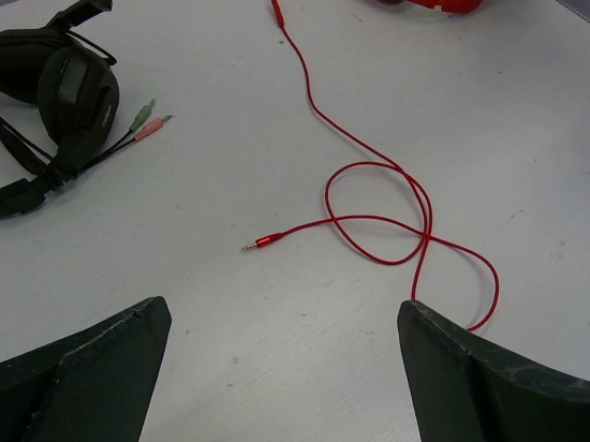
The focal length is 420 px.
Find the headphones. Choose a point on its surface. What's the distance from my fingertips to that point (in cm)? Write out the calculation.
Where the fingertips would meet: pixel (281, 309), depth ≈ 14.9 cm
Headphones: pixel (41, 67), depth ≈ 36.5 cm
Ahead = object depth - fingertip depth = 36.5 - 14.9 = 21.6 cm
Right of the fingertips ≈ -21.9 cm
Down from the fingertips ≈ -18.7 cm
Total distance = √(ahead² + right² + down²) = √(21.6² + (-21.9)² + (-18.7)²) = 36.0 cm
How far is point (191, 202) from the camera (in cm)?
39.0
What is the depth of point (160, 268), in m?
0.36
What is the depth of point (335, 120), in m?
0.45
